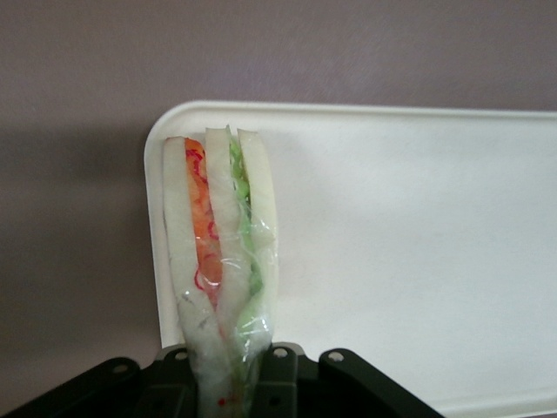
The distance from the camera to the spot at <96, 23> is 18 cm.
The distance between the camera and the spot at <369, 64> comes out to 21 cm.
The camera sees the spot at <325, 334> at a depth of 26 cm.
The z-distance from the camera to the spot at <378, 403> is 9 cm.
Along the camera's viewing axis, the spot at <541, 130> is 25 cm out.
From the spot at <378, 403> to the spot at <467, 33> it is 23 cm.
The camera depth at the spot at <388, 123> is 22 cm.
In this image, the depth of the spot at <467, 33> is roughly 22 cm.
